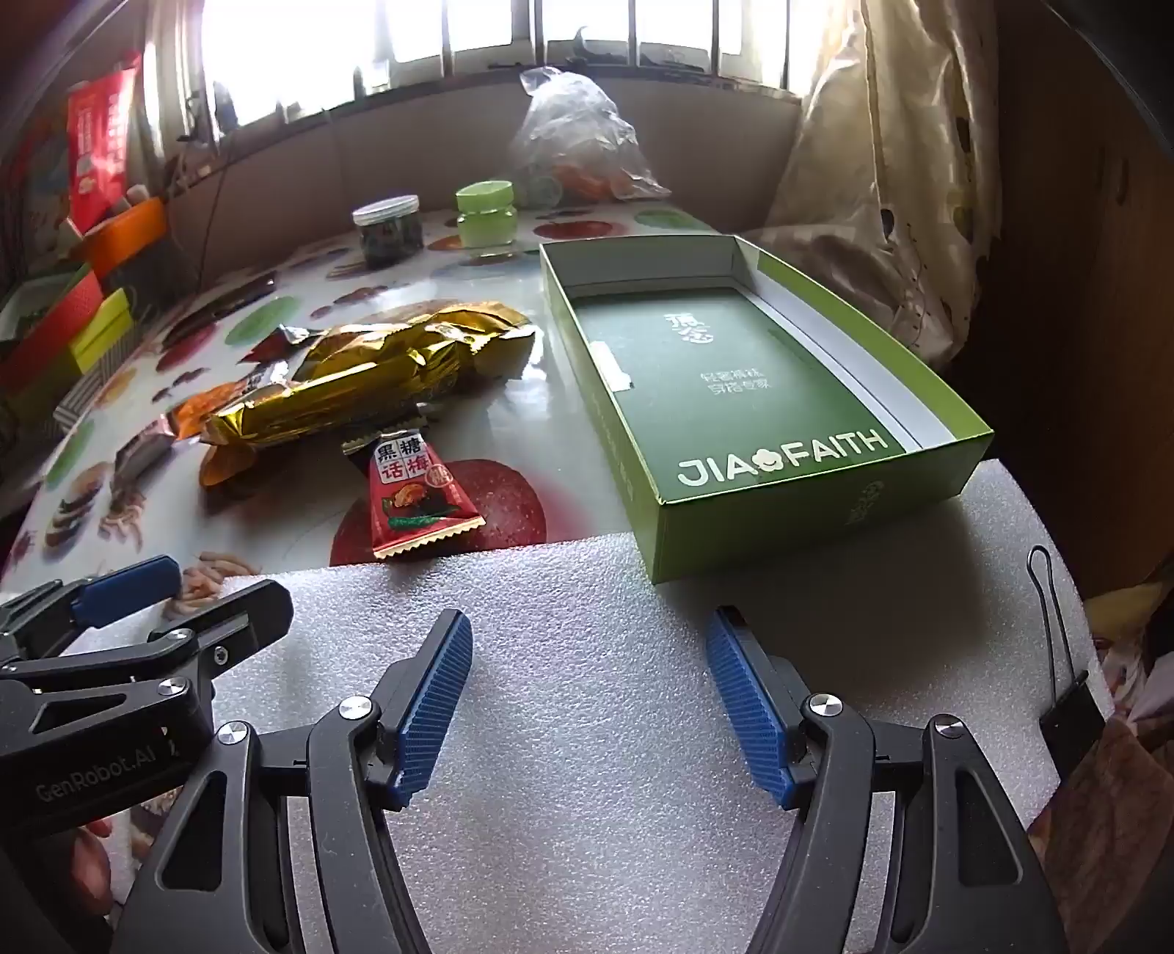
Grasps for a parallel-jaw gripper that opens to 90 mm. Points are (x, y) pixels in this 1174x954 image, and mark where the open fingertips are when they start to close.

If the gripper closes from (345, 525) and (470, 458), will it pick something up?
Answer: Yes

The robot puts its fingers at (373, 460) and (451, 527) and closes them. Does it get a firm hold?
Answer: No

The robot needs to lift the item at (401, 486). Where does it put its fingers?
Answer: [[348, 515], [474, 456]]

